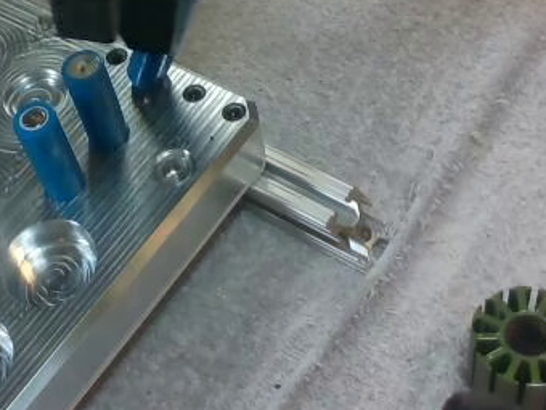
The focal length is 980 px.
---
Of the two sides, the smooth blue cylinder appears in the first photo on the left.
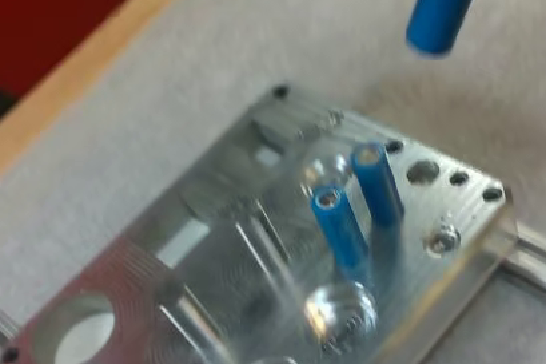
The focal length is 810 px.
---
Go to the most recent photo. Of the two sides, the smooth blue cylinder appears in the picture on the right.
